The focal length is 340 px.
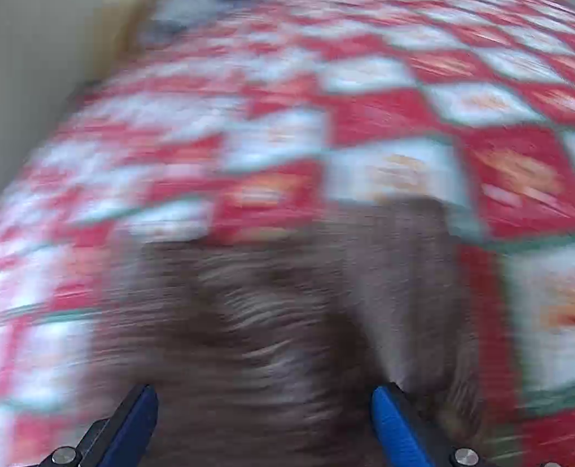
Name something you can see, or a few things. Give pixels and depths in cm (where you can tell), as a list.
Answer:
- quilt (533,177): 17.7 cm
- garment (275,335)

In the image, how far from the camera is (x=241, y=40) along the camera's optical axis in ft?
2.034

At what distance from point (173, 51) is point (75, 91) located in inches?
44.58

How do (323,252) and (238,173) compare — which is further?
(238,173)

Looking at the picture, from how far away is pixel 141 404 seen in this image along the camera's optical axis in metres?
0.088

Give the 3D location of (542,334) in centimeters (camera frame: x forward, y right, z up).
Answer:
(11.9, 12.2, -4.0)

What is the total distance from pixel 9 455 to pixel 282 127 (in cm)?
39.0

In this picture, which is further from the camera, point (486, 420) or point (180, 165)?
point (180, 165)

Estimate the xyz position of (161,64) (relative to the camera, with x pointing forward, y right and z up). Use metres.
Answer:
(0.769, -0.316, 0.462)

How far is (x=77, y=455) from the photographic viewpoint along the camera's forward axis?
2.20 inches

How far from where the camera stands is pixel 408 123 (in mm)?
249

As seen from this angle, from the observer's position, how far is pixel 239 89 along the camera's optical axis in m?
0.413

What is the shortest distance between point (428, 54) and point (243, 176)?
0.265m

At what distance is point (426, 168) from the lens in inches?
8.24

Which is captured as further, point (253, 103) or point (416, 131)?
point (253, 103)

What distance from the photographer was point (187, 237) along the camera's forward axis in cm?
24.4

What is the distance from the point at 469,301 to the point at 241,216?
0.159 metres

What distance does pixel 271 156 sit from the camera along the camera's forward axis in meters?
0.276
